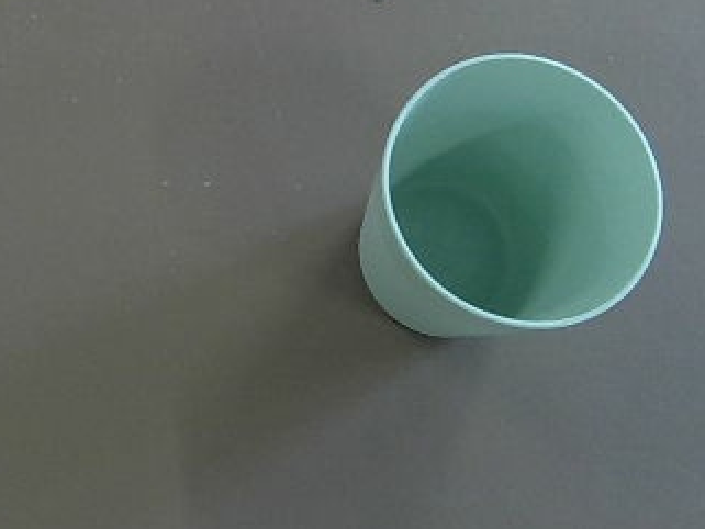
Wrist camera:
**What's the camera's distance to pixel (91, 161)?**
330 millimetres

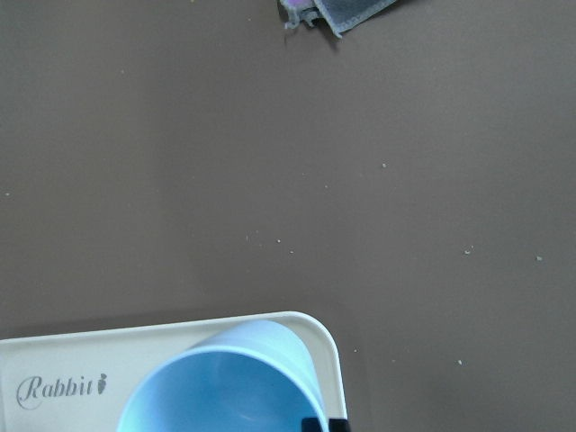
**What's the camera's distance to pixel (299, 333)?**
307 millimetres

